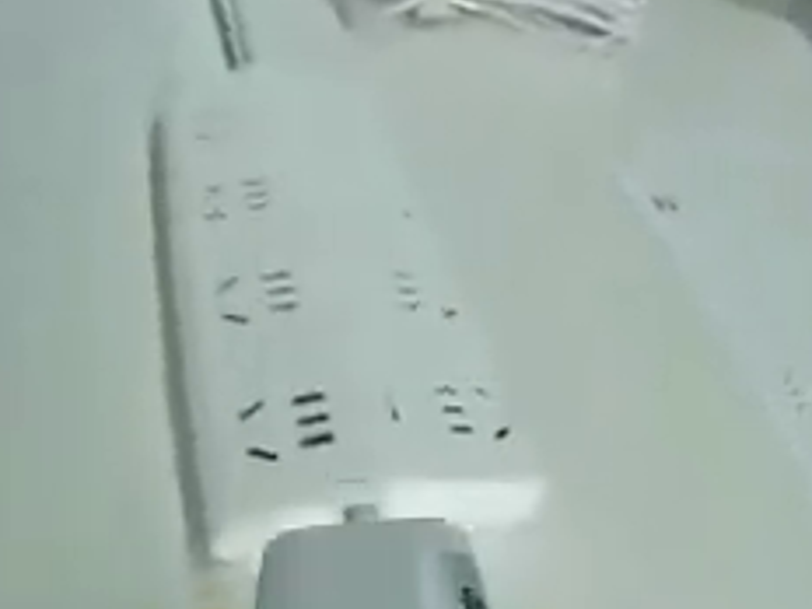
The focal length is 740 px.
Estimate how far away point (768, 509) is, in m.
0.249
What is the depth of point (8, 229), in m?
0.247
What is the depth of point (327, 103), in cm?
30.0
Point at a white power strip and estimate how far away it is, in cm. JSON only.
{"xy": [337, 383], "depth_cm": 19.7}
